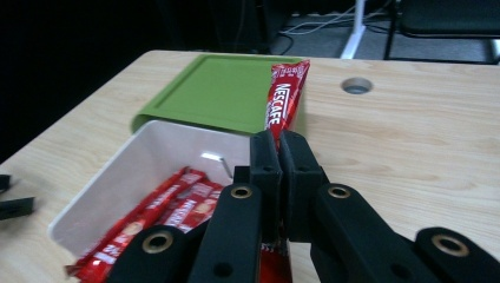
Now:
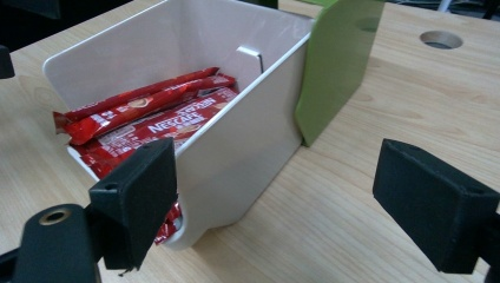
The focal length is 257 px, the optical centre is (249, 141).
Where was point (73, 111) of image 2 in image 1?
[80, 258]
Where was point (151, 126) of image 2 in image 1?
hidden
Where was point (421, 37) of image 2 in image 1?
[342, 85]
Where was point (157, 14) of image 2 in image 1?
[130, 149]
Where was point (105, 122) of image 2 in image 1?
[110, 258]
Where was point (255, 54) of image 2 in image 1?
[217, 158]
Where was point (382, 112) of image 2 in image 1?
[328, 165]
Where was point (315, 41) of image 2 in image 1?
hidden
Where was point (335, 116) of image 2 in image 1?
hidden
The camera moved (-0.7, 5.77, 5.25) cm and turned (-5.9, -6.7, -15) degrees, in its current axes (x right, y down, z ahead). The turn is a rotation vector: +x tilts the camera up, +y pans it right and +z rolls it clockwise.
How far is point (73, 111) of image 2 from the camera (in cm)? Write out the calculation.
Match in image 1: (80, 258)
Lens distortion: small
With the camera's turn undone = (80, 258) rotated by (5.9, 6.7, 15) degrees = (106, 182)
Disparity in y = 182 − 111 = 71 px
Pixels from centre = 182 − 141 = 41 px
Depth = (focal length × move down − pixels from centre × move ahead) ÷ disparity = (257 × 5.77 − 41 × 5.25) ÷ 71 = (1482.89 − 215.25) ÷ 71 = 1267.64 ÷ 71 = 17.9 cm
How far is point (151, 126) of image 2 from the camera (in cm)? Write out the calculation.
Match in image 1: hidden, so can't triangulate
Depth by eye ≈ 17.4 cm
